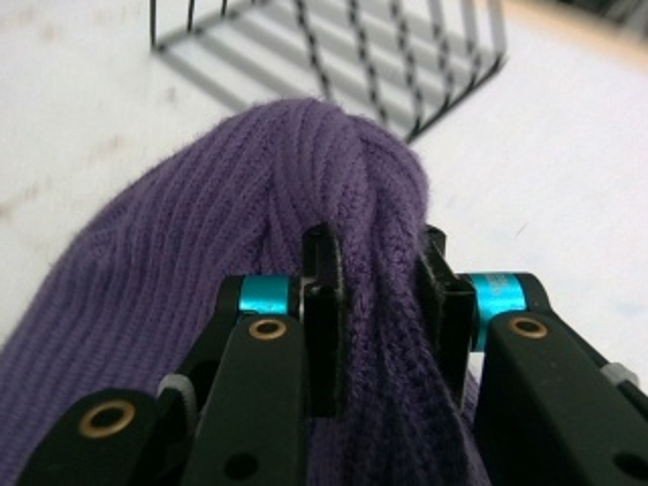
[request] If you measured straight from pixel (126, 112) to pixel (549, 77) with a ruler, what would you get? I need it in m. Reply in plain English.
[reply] The 3D distance between pixel (126, 112) and pixel (549, 77) comes to 0.292 metres.
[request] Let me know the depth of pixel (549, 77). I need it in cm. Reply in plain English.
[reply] The camera is separated from pixel (549, 77) by 31.3 centimetres.
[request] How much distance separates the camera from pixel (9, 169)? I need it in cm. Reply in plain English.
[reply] The depth of pixel (9, 169) is 25.1 centimetres.
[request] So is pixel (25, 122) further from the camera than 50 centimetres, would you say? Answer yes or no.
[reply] No
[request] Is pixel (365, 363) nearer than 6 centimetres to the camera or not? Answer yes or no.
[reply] No
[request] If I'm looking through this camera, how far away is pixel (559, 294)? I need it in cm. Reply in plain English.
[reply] Measured from the camera, pixel (559, 294) is 20.9 centimetres away.
